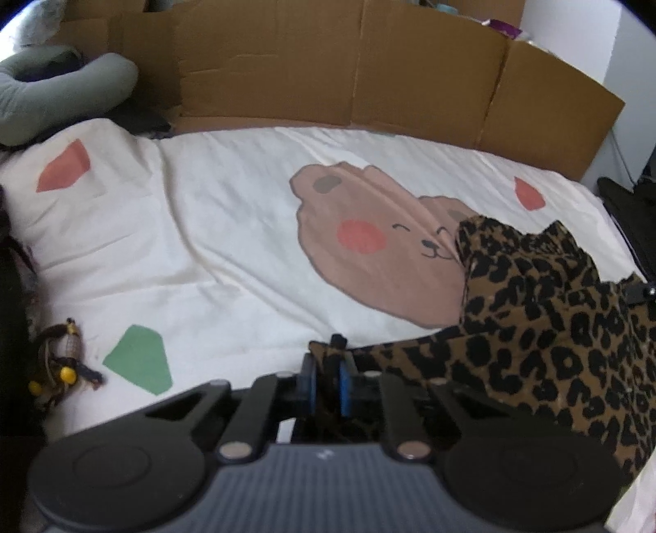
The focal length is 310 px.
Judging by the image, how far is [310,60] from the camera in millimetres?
352

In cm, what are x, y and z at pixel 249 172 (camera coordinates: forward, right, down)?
(27.7, -7.6, -11.5)

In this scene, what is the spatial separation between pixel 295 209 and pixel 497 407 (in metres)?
0.218

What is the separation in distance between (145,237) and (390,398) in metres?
0.218

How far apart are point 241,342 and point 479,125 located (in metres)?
0.458

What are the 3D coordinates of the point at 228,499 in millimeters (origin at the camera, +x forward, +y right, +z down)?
(43, -17, 38)

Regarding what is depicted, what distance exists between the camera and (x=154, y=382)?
150 millimetres

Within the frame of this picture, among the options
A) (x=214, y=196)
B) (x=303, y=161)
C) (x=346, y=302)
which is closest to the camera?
(x=346, y=302)

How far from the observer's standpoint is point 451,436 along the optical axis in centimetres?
6.6

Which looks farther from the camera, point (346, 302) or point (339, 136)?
point (339, 136)

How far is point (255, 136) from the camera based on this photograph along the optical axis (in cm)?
32.6

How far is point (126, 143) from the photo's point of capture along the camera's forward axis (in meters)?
0.258

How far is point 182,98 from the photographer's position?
1.318ft

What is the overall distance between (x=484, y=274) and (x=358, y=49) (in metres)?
0.369

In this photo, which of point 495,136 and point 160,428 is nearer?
point 160,428

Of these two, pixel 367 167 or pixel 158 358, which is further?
pixel 367 167

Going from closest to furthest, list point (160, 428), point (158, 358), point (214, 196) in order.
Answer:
point (160, 428) < point (158, 358) < point (214, 196)

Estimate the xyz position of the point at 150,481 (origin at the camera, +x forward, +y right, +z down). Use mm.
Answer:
(43, -34, 38)

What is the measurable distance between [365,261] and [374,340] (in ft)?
0.214

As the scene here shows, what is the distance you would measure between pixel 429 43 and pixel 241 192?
0.342m

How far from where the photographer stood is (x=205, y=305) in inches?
7.27

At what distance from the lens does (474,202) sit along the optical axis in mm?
295

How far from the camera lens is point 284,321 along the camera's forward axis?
18.3 centimetres
